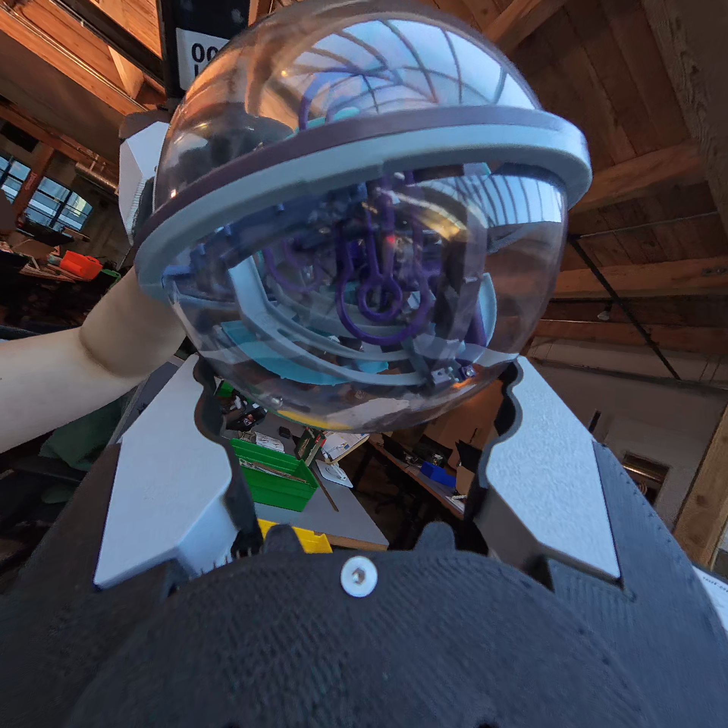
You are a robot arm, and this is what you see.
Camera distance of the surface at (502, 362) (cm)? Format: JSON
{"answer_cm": 10.6}

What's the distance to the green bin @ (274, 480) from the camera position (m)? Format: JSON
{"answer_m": 0.943}

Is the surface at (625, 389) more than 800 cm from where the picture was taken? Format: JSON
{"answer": false}

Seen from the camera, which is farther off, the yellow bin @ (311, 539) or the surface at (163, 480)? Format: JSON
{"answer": "yellow bin @ (311, 539)"}

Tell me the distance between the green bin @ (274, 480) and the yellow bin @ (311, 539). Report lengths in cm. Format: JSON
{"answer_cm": 20.5}

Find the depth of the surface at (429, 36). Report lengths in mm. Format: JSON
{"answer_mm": 78}

